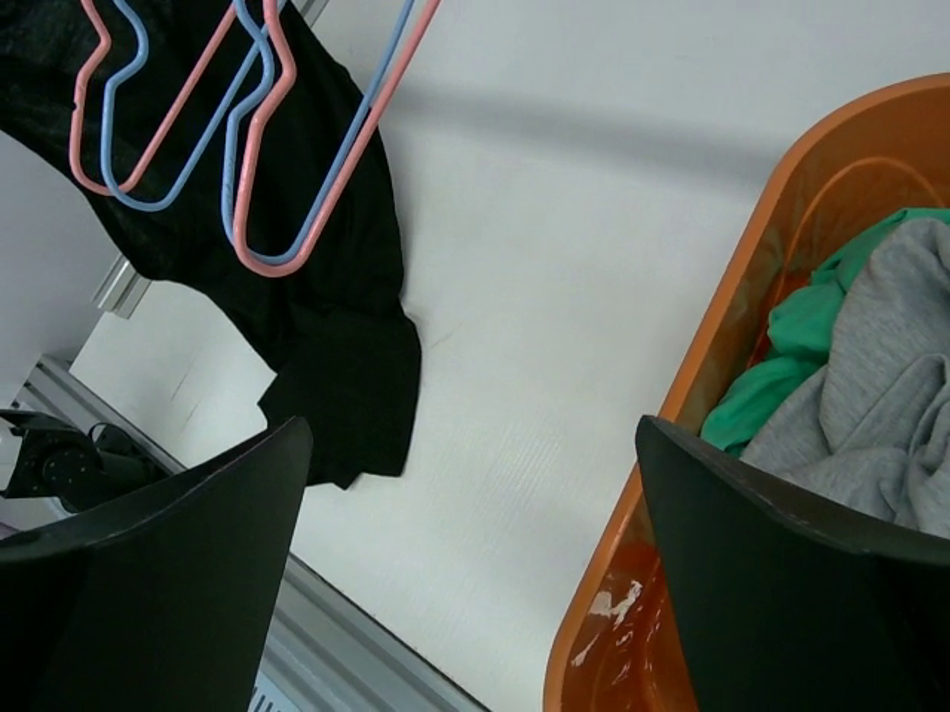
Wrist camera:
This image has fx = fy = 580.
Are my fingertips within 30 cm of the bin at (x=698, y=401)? Yes.
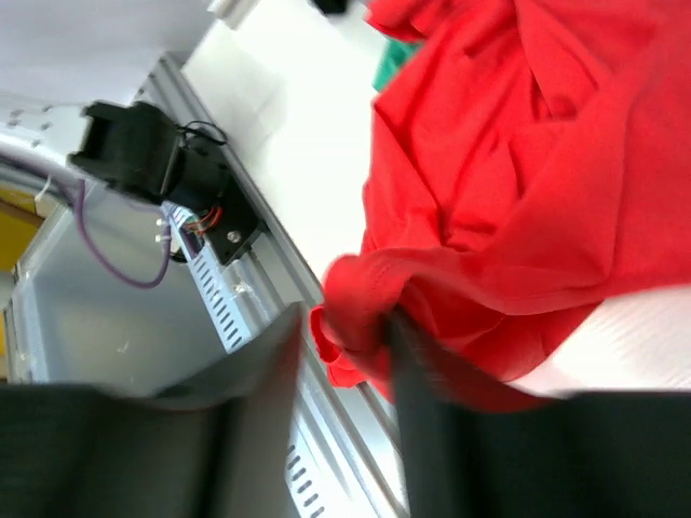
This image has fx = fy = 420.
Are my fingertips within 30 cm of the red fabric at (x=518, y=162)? Yes.
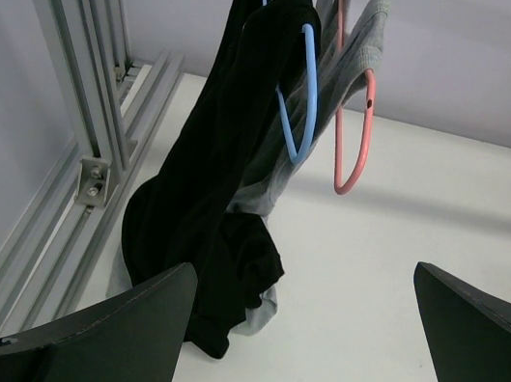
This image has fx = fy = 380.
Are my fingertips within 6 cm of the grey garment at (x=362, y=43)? No.
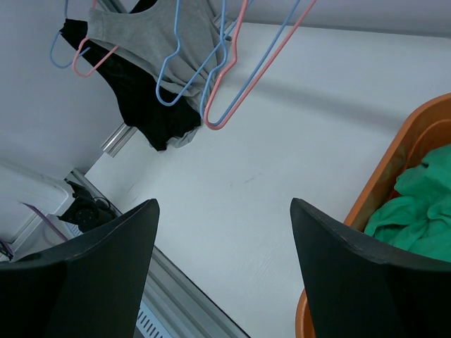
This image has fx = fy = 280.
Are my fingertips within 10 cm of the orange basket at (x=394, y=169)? No.
